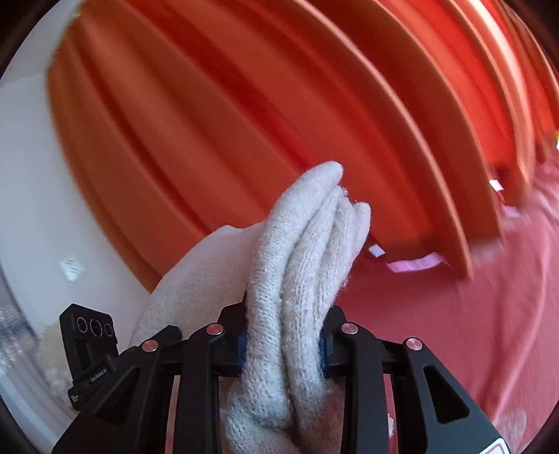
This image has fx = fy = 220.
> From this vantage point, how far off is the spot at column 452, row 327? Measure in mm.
248 millimetres
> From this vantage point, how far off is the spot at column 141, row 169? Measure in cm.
47.2 centimetres
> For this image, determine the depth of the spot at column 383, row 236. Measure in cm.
41.3 centimetres
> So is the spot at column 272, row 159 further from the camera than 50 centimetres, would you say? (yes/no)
no
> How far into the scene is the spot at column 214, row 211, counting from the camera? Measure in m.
0.493 metres
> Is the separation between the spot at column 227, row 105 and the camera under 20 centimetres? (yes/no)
no
